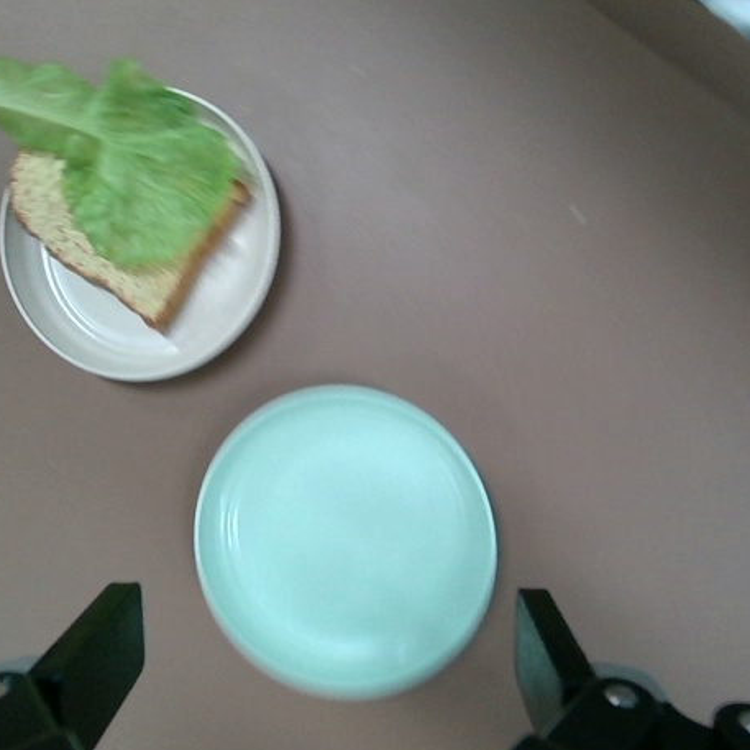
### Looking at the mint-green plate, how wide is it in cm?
19.7 centimeters

